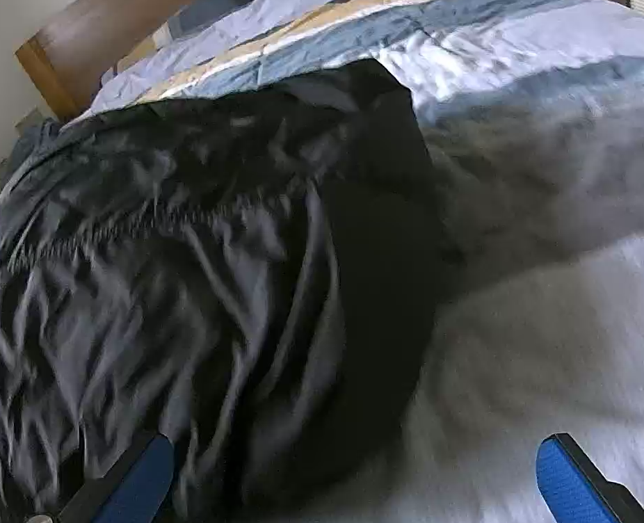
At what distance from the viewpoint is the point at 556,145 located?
282mm

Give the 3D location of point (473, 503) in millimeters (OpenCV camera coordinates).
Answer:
(64, 102, 153)

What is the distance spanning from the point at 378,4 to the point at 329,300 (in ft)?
3.23

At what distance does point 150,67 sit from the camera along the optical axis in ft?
3.93

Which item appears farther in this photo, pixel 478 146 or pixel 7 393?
pixel 478 146

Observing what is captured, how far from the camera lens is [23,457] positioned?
155 millimetres

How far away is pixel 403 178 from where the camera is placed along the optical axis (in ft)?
0.76

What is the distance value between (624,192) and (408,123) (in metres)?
0.15

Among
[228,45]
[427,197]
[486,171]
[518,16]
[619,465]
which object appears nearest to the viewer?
[619,465]

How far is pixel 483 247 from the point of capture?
24.5 centimetres

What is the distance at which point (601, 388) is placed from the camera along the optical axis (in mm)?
160

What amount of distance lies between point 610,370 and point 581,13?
23.45 inches

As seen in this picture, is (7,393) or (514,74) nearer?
(7,393)

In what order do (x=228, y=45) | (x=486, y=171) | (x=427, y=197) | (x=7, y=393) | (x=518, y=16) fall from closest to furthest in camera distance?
(x=7, y=393)
(x=427, y=197)
(x=486, y=171)
(x=518, y=16)
(x=228, y=45)

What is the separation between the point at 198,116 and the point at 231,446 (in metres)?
0.24

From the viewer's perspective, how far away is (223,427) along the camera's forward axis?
14.3 centimetres

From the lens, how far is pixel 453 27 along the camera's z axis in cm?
59.6

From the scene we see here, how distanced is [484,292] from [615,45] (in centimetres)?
40.4

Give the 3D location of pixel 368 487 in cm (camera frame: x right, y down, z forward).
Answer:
(2.1, 10.5, 18.0)

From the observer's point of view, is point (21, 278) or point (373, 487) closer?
point (373, 487)

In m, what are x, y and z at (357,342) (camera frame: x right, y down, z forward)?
(0.014, 0.031, 0.161)

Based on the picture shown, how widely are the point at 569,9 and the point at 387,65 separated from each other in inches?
12.99

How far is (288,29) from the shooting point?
1.01 meters
